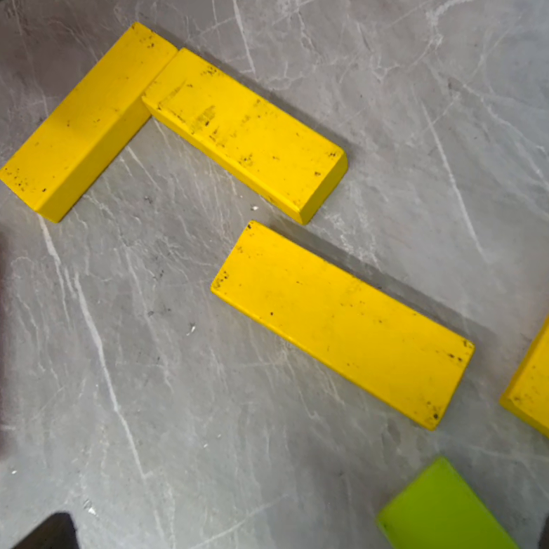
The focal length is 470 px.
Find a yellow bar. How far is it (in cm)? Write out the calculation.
Position in the image: (86, 131)
Opposite edges: (24, 201), (166, 41)
Size in the image = √((166 - 24)² + (201 - 41)²) = 214 px
Physical size ≈ 8.9 cm
Distance = focal length × physical size / size in the image = 470 × 8.9 / 214 = 19.5 cm
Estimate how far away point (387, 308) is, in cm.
16.2
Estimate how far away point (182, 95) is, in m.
0.200
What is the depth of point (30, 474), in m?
0.179
